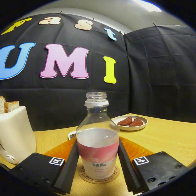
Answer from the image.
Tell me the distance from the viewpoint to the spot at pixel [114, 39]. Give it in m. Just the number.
0.892

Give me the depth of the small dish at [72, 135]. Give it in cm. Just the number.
34.2

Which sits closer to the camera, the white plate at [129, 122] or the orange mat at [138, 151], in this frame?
orange mat

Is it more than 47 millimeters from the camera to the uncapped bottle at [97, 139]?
Yes

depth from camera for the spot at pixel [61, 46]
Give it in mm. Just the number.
503

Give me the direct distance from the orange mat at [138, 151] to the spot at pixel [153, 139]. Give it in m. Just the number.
0.264

